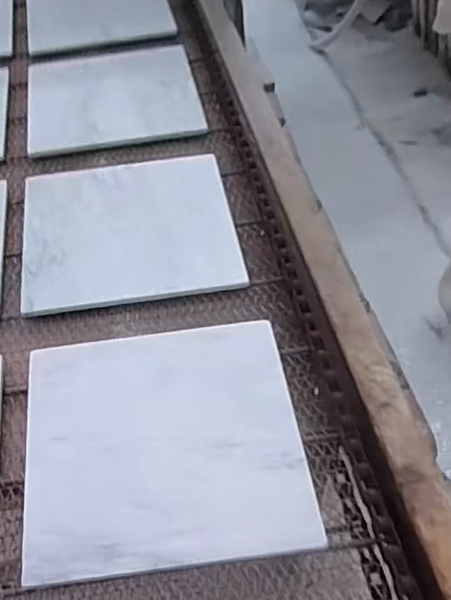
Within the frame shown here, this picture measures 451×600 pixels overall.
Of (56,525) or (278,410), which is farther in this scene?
(278,410)

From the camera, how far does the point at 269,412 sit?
0.671 meters

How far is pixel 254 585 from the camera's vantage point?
0.549 metres

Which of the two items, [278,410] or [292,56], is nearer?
[278,410]

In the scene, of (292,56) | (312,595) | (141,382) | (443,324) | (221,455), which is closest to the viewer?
(312,595)

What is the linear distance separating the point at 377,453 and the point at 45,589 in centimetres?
37.3

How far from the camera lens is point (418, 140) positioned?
2387 mm

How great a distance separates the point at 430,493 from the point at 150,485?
287mm

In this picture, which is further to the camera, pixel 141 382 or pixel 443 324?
pixel 443 324

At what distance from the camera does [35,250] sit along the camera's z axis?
2.858 ft

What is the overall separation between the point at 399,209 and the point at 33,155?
1350 millimetres

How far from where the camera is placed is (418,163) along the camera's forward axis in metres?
2.341

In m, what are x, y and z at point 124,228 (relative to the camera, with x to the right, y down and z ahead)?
(-0.146, -0.096, 0.897)

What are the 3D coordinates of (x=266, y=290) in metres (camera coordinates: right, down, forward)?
(0.052, -0.008, 0.821)

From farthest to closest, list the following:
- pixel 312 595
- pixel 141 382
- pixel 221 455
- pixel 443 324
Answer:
1. pixel 443 324
2. pixel 141 382
3. pixel 221 455
4. pixel 312 595

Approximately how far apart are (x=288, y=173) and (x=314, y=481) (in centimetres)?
54.8

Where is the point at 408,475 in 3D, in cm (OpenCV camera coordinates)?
(19.0, 18.4, 62.5)

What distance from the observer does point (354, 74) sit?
8.775 feet

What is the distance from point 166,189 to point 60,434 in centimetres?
44.8

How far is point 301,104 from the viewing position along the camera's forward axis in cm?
261.5

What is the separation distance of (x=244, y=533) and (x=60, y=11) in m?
1.241

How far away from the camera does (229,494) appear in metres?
0.604

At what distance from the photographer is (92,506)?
594mm
